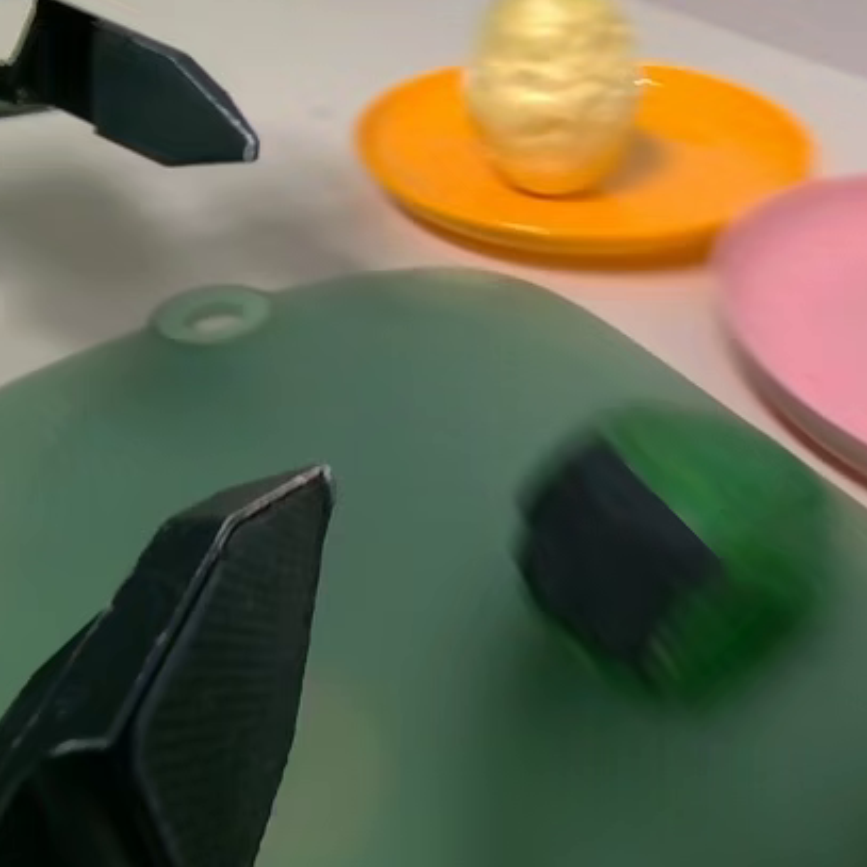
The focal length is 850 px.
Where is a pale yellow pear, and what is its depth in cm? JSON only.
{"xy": [552, 84], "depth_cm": 31.2}
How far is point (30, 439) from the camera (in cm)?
22.9
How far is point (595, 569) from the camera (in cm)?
15.6
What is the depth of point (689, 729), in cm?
16.9
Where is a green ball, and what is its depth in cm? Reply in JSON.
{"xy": [674, 542], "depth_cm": 14.6}
